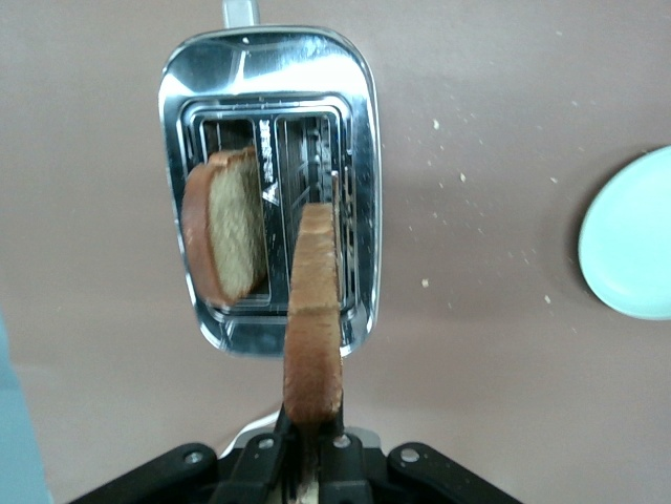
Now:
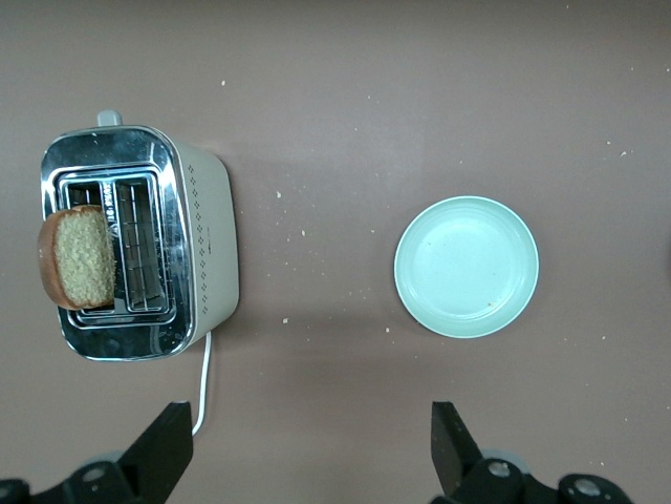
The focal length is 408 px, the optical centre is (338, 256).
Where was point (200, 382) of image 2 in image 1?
hidden
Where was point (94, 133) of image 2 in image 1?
[244, 39]
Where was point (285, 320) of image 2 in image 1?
[425, 282]
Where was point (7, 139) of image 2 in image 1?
[59, 26]
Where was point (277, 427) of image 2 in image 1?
[400, 394]
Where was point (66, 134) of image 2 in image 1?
[196, 37]
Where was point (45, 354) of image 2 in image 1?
[133, 305]
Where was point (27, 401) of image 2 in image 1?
[117, 353]
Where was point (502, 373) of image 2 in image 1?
out of view
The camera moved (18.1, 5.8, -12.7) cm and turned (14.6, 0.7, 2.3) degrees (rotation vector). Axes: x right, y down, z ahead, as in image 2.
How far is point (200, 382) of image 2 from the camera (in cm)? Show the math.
Same point in image 1: hidden, so can't triangulate
Depth by eye ≈ 61.5 cm
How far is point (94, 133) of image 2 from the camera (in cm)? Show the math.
Same point in image 1: (244, 39)
Lens distortion: small
Corrected for the turn = (244, 39) rotated by (-14.6, -0.7, -2.3) degrees = (242, 162)
Disparity in x = 242 − 94 = 148 px
Pixels from centre = 242 − 338 = -96 px
Depth = (focal length × move right − pixels from centre × move ahead) ÷ disparity = (408 × 18.1 − (-96) × (-12.7)) ÷ 148 = (7384.8 − 1219.2) ÷ 148 = 6165.6 ÷ 148 = 41.7 cm
